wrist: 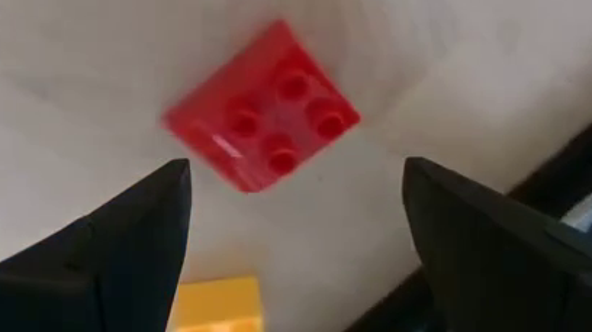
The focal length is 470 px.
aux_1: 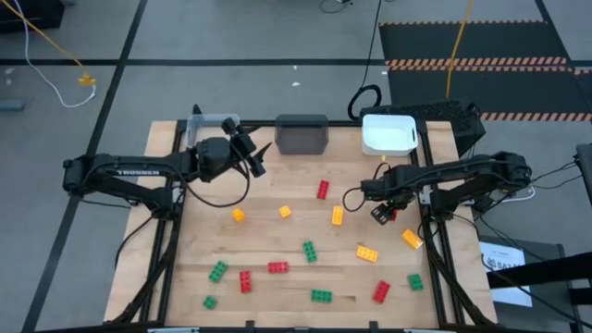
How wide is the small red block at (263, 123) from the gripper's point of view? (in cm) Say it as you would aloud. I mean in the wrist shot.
four centimetres
